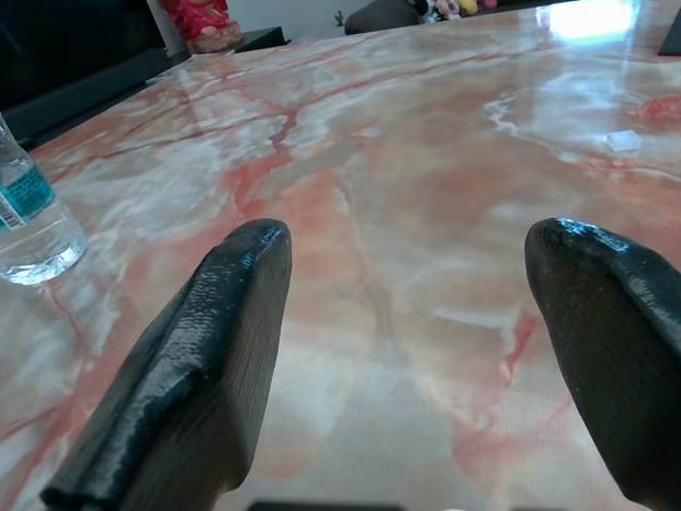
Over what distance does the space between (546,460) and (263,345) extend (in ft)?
0.325

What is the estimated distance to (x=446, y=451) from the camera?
0.137 m

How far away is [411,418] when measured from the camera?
5.82 inches

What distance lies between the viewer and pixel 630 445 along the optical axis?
6.7 centimetres

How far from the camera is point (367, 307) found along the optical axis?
7.60 inches

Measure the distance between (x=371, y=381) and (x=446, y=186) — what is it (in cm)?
13.8

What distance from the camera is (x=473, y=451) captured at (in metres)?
0.135

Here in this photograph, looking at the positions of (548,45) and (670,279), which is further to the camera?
(548,45)

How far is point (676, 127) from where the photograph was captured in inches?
10.17

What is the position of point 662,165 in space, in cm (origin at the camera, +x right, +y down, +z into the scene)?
(16.8, -4.7, 23.2)

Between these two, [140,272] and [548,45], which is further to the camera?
[548,45]

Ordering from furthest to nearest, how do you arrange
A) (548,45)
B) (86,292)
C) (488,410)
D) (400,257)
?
(548,45) > (86,292) > (400,257) > (488,410)

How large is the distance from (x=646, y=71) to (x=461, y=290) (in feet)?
0.888

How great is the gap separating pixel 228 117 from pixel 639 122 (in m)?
0.360

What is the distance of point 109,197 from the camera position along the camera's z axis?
1.174 feet

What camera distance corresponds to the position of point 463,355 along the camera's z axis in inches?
6.41

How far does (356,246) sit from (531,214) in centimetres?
8.8

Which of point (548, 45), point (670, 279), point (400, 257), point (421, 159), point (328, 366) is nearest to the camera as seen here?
point (670, 279)

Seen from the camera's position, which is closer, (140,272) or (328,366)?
(328,366)

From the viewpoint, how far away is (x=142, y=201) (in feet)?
1.104

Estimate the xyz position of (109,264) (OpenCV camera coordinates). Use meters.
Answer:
(-0.142, 0.006, 0.271)

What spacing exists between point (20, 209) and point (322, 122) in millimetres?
232

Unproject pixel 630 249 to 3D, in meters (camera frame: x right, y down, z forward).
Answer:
(0.047, -0.001, 0.073)
